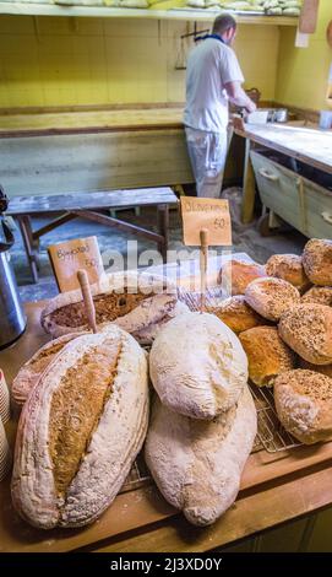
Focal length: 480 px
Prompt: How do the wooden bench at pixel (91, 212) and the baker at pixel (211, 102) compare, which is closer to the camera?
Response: wooden bench

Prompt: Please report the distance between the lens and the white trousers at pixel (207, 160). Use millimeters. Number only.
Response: 4490

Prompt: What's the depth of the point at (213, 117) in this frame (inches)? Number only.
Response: 169

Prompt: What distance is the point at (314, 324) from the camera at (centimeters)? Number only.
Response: 165

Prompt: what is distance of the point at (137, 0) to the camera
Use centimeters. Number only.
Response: 425

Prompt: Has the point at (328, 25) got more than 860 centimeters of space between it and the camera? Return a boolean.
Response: False

